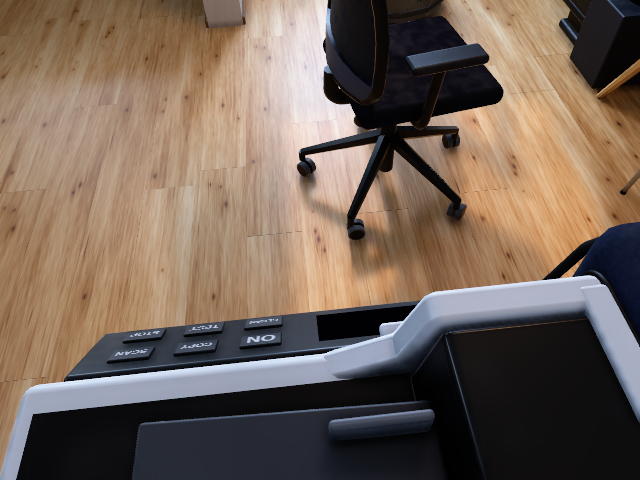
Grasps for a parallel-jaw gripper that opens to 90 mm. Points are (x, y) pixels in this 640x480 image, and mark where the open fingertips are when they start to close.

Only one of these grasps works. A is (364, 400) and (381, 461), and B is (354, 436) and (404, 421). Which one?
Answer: A

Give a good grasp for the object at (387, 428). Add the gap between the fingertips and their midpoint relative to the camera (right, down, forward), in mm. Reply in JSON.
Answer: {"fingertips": [[373, 405], [381, 454]], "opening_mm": 30, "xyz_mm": [36, 119, 315]}

